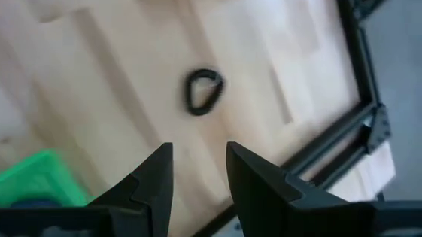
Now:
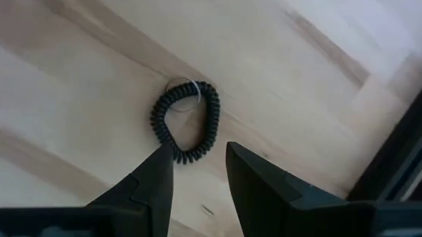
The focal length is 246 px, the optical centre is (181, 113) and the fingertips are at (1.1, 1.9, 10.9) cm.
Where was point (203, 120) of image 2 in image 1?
[211, 94]
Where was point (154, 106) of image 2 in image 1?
[188, 79]
